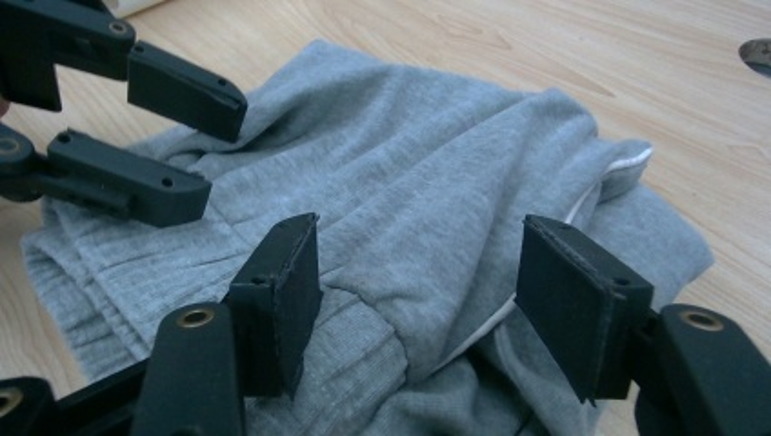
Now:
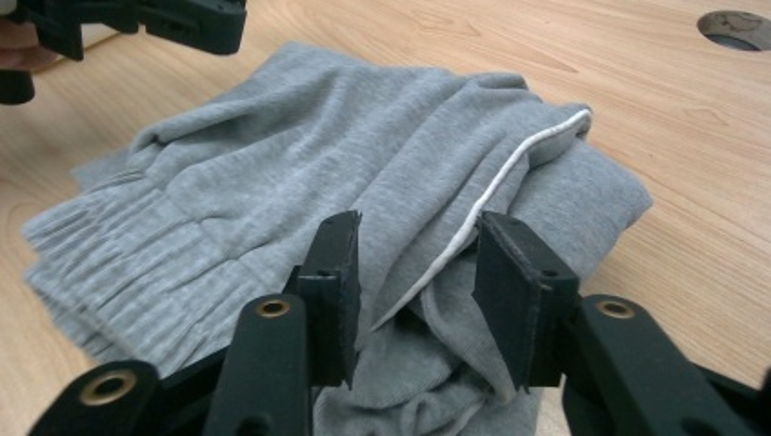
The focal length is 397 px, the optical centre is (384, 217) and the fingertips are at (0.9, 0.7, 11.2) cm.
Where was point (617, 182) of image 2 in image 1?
[683, 236]
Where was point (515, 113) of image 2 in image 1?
[576, 140]
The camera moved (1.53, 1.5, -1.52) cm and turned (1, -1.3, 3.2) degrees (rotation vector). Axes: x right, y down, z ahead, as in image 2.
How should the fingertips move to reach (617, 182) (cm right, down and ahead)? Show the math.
In image 1: (683, 236)
Lens distortion: small
Corrected for the turn = (683, 236) rotated by (-1, 1.3, -3.2) degrees = (698, 226)
Disparity in x = 698 - 617 = 81 px
Pixels from centre = 698 - 384 = 314 px
Depth = (focal length * move right - pixels from centre * move ahead) / disparity = (397 * 1.53 - 314 * (-1.52)) / 81 = (607.41 - (-477.28)) / 81 = 1084.69 / 81 = 13.4 cm
Right of the camera = (x - centre x) * depth / focal length = (617 - 384) * 13.4 / 397 = 7.9 cm
Down from the camera = (y - centre y) * depth / focal length = (182 - 217) * 13.4 / 397 = -1.2 cm
From the fingertips = (right, down, depth) - fingertips = (7.9, -1.2, 13.4) - (0.9, 0.7, 11.2) = (7.0, -1.9, 2.2) cm
Between the fingers? no
